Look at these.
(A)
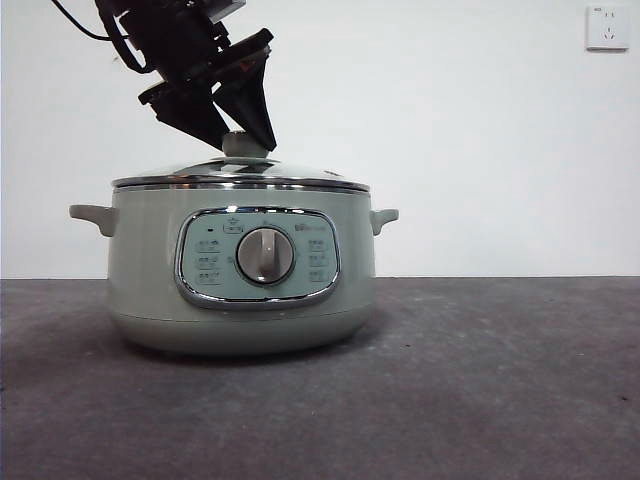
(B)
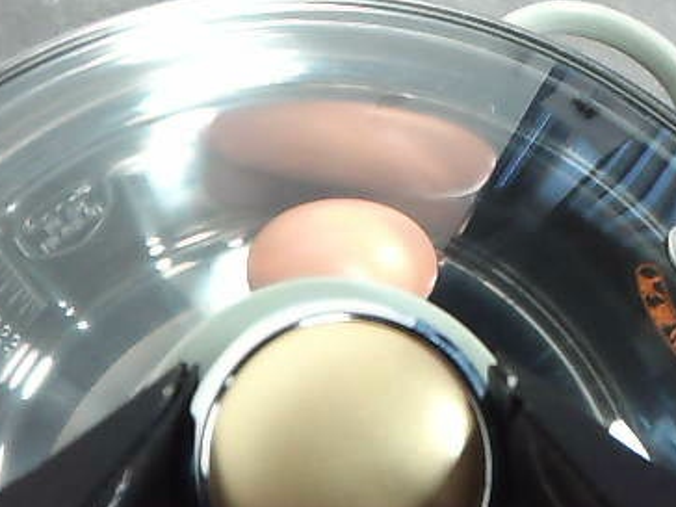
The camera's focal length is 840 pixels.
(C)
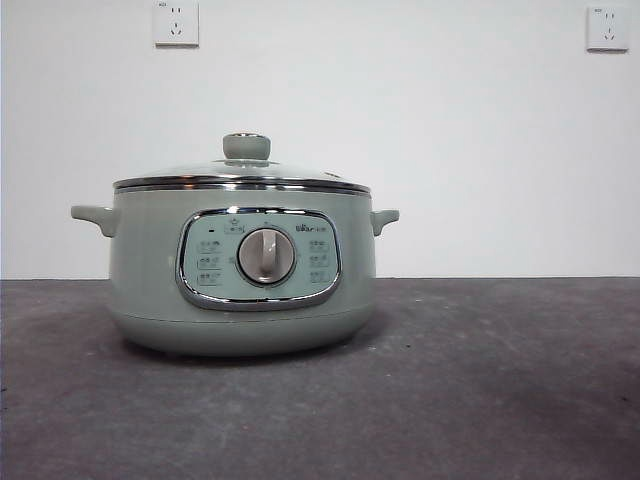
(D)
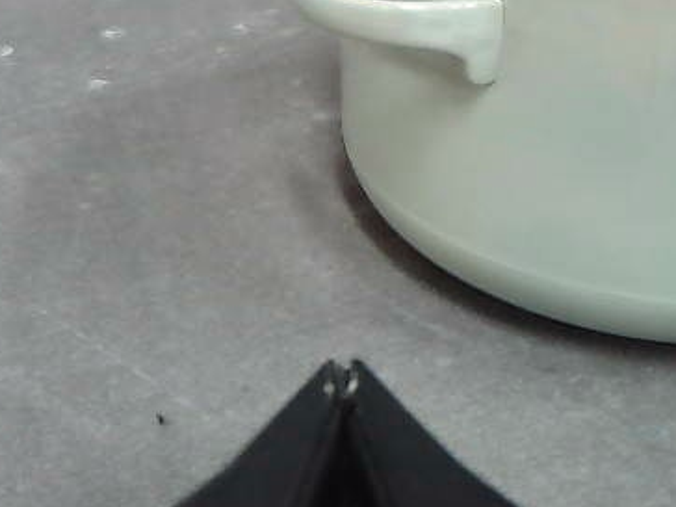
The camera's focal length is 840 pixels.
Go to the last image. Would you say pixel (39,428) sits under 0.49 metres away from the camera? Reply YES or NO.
YES
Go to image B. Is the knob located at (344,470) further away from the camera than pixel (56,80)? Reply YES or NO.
NO
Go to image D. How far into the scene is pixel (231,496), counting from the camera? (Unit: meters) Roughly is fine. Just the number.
0.09
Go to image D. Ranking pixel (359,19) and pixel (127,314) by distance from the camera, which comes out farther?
pixel (127,314)
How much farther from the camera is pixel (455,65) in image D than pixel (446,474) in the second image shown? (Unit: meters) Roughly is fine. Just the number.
0.13
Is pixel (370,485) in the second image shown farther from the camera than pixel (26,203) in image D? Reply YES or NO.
NO
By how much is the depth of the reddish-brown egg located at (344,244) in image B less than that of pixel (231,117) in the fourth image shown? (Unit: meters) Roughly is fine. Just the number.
0.22
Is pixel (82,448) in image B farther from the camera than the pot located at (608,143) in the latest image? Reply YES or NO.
NO
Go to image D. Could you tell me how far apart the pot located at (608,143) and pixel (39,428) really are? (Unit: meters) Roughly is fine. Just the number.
0.20
